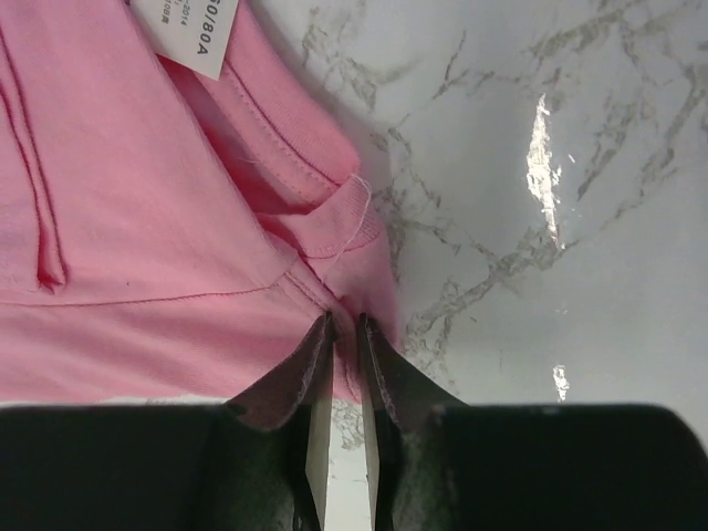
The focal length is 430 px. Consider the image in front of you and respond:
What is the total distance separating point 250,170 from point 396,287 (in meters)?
0.059

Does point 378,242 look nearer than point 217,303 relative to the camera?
Yes

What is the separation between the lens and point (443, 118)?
0.116 meters

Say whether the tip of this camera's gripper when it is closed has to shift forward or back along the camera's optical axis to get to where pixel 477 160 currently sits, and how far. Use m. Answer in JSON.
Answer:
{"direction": "back", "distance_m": 0.030}

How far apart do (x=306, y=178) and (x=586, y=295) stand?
0.090m

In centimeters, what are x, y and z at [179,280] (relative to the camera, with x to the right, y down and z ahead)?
(-6.2, 0.5, 15.4)

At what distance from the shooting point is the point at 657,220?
114 mm

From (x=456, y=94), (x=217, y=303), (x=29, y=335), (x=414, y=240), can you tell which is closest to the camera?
(x=456, y=94)

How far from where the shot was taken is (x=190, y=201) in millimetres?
139

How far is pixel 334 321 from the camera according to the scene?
0.477 ft

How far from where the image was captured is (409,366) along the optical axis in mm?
99

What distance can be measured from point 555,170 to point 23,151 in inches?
6.60

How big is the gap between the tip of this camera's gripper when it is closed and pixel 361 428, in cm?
5.3

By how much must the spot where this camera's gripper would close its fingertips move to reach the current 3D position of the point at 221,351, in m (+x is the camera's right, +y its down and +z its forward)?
(-0.047, 0.011, 0.013)

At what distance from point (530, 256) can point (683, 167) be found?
0.042 m

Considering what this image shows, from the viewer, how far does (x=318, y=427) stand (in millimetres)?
87

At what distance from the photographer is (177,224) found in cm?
14.4

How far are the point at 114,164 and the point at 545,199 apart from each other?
133 mm

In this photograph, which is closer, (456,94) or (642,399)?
(456,94)

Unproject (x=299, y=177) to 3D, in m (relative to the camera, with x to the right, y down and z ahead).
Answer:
(-0.016, -0.027, 0.129)

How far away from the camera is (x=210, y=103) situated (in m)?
0.127

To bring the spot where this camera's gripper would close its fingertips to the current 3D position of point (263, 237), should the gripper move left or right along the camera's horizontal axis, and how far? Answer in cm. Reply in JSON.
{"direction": "left", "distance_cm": 2.6}

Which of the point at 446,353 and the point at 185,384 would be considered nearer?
the point at 446,353

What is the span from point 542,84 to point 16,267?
191 millimetres

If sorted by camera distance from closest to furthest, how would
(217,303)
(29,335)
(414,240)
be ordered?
(414,240) < (217,303) < (29,335)

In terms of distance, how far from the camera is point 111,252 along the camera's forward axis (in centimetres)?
15.6

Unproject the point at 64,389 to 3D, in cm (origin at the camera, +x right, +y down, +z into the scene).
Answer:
(-13.1, 5.6, 19.5)
